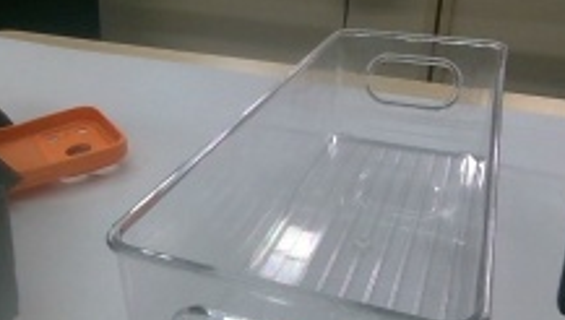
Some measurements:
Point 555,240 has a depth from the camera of 28.8 cm.
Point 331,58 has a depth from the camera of 34.9 cm.
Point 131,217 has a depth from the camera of 16.1 cm.
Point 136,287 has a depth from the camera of 15.5 cm.
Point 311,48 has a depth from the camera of 165.5 cm.
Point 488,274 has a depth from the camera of 14.2 cm.
